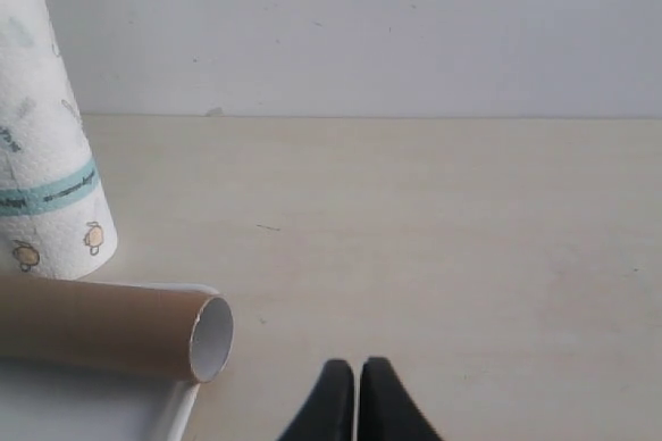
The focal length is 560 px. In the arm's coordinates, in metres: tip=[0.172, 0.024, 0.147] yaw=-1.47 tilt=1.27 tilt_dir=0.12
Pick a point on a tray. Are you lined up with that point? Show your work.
Tray: pixel (89, 438)
Where the gripper would land if lowered straight down: below the picture
Error right in the picture ≈ -0.156 m
Error up in the picture ≈ 0.107 m
Picture right, in the arm's axes = (cos(yaw), sin(yaw)) = (cos(-1.47), sin(-1.47)) = (0.101, -0.995)
Picture up, in the arm's axes = (-sin(yaw), cos(yaw)) = (0.995, 0.101)
Move = error right × picture right + error up × picture up = -0.156 × (0.101, -0.995) + 0.107 × (0.995, 0.101) = (0.091, 0.166) m
New position = tip + move = (0.172, 0.024) + (0.091, 0.166) = (0.263, 0.190) m
Distance to move = √(0.091² + 0.166²) = 0.189 m
Lined up (within 0.02 m)? 0.189 ≥ 0.02, so no
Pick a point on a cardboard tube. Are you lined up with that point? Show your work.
Cardboard tube: pixel (173, 334)
Where the gripper would land if lowered straight down: below the picture
Error right in the picture ≈ -0.103 m
Error up in the picture ≈ 0.131 m
Picture right, in the arm's axes = (cos(yaw), sin(yaw)) = (cos(-1.47), sin(-1.47)) = (0.101, -0.995)
Picture up, in the arm's axes = (-sin(yaw), cos(yaw)) = (0.995, 0.101)
Move = error right × picture right + error up × picture up = -0.103 × (0.101, -0.995) + 0.131 × (0.995, 0.101) = (0.120, 0.116) m
New position = tip + move = (0.172, 0.024) + (0.120, 0.116) = (0.292, 0.140) m
Distance to move = √(0.120² + 0.116²) = 0.167 m
Lined up (within 0.02 m)? 0.167 ≥ 0.02, so no
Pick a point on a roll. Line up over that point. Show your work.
Roll: pixel (57, 224)
Where the gripper would land if lowered straight down: below the picture
Error right in the picture ≈ -0.218 m
Error up in the picture ≈ 0.249 m
Picture right, in the arm's axes = (cos(yaw), sin(yaw)) = (cos(-1.47), sin(-1.47)) = (0.101, -0.995)
Picture up, in the arm's axes = (-sin(yaw), cos(yaw)) = (0.995, 0.101)
Move = error right × picture right + error up × picture up = -0.218 × (0.101, -0.995) + 0.249 × (0.995, 0.101) = (0.226, 0.242) m
New position = tip + move = (0.172, 0.024) + (0.226, 0.242) = (0.398, 0.266) m
Distance to move = √(0.226² + 0.242²) = 0.331 m
Lined up before moving (within 0.02 m)? 0.331 ≥ 0.02, so no
